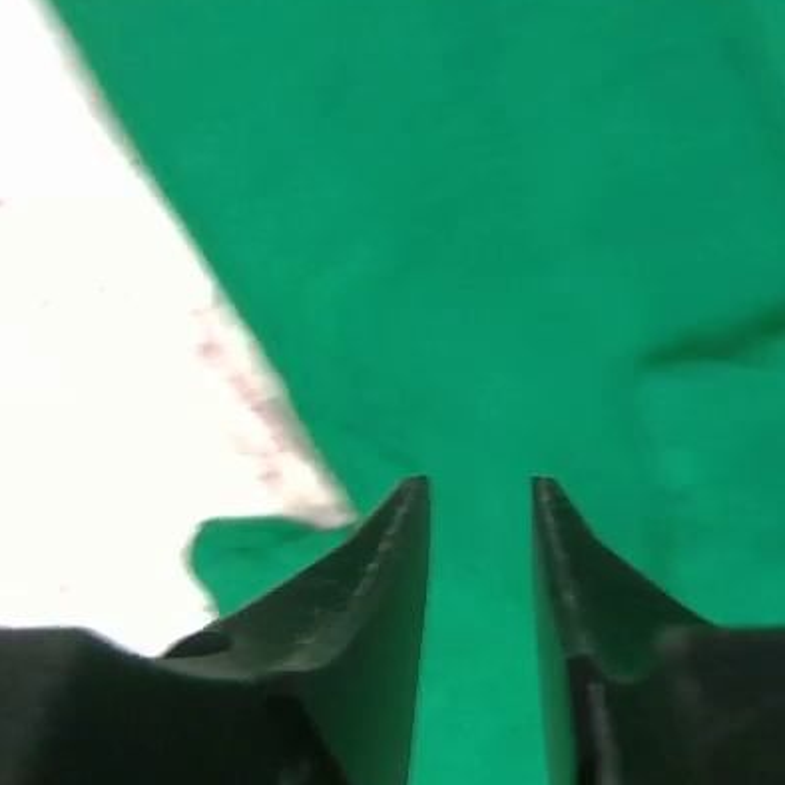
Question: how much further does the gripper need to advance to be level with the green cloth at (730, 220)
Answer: The remaining forward travel before the fingers are even with the green cloth at (730, 220) is 98 mm.

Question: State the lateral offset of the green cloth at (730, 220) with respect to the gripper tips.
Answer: Seen from the wrist camera, the green cloth at (730, 220) is offset from the fingertips by 69 mm to the right.

